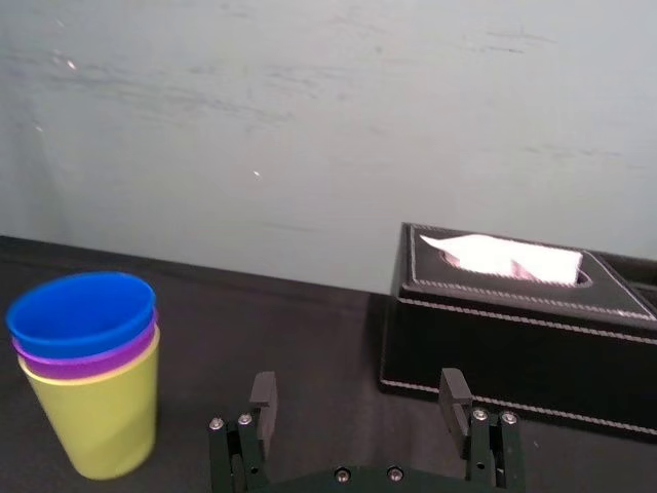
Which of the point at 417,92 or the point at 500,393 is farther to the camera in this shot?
the point at 417,92

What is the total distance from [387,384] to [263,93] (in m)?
0.497

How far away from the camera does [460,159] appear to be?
2.028ft

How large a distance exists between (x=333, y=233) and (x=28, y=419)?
50.6cm

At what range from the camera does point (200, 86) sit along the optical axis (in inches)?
25.19

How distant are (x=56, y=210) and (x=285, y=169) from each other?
0.474 meters

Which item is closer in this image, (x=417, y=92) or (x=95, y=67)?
(x=417, y=92)

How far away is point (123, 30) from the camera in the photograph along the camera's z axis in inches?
24.59

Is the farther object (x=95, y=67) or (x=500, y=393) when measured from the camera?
(x=95, y=67)

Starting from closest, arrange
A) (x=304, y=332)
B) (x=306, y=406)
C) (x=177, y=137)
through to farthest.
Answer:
(x=306, y=406), (x=304, y=332), (x=177, y=137)

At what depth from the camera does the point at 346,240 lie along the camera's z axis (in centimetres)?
70.5

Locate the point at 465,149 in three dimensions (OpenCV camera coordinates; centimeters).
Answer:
(20.2, -15.7, 61.1)

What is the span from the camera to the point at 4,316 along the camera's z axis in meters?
0.350

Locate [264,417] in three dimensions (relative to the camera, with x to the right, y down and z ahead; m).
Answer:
(-0.026, 0.063, 0.154)

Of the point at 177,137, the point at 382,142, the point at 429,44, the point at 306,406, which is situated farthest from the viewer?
the point at 177,137

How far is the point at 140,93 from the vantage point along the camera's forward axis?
661 millimetres

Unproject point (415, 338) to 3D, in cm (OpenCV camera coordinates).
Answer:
(5.8, 6.0, 28.5)

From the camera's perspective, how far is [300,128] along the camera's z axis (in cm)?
64.0

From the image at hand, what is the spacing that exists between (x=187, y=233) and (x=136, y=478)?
1.863 feet

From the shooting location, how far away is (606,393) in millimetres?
282

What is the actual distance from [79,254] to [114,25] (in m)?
0.396

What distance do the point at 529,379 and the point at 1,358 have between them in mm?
392

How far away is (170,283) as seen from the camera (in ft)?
1.380
